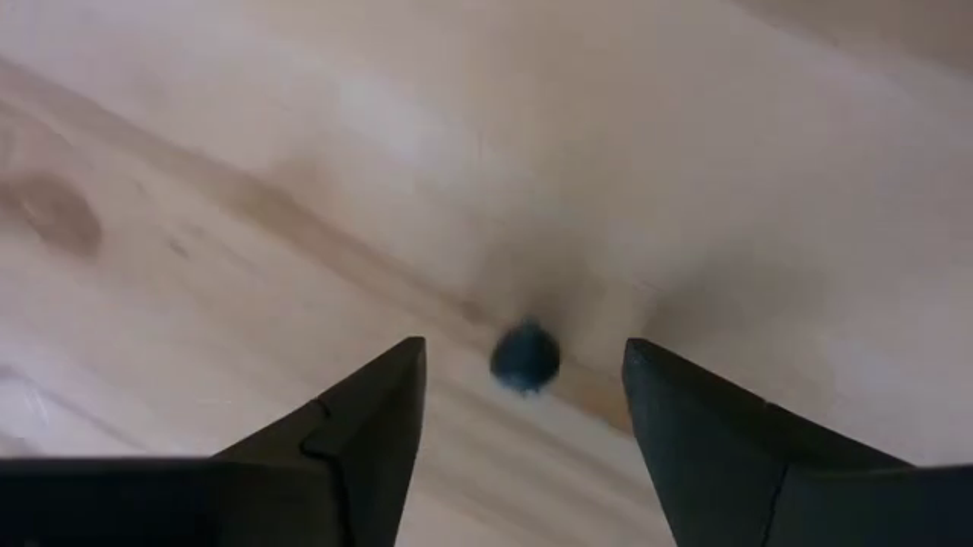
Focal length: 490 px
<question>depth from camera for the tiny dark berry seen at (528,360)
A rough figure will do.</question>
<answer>It's roughly 11 centimeters from the lens.</answer>
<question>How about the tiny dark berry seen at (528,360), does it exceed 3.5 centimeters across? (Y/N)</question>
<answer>N.</answer>
